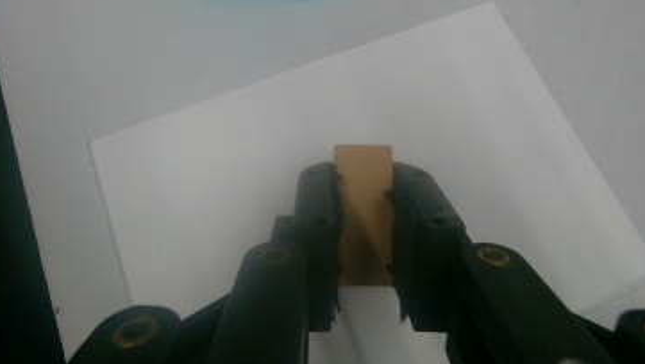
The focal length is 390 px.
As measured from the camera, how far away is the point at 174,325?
0.06 metres

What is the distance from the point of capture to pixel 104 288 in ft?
0.36

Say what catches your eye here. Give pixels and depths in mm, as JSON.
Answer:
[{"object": "small tan block", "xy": [363, 206], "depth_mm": 95}, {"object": "sheet", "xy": [490, 150], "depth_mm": 124}]

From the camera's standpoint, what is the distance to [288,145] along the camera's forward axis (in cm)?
12.4

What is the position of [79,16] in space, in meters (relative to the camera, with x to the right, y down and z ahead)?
(-0.085, -0.058, 0.137)

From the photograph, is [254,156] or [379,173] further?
[254,156]

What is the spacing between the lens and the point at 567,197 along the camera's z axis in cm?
12.0

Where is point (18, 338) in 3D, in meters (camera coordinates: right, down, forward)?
(-0.084, 0.044, 0.109)

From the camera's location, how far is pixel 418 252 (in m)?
0.08

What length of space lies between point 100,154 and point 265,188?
0.05 metres

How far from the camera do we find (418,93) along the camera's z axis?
0.425ft

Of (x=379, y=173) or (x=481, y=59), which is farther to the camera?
(x=481, y=59)

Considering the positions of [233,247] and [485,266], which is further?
[233,247]

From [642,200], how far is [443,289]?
89 millimetres

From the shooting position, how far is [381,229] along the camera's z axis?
94 mm

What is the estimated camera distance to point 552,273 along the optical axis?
113 millimetres
